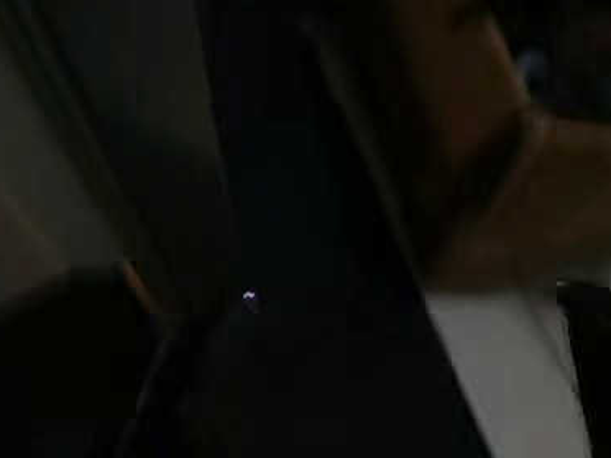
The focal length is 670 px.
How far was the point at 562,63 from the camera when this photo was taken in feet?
1.142

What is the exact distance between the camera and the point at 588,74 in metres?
0.343

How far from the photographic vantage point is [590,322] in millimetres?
91

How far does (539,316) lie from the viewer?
55.9cm
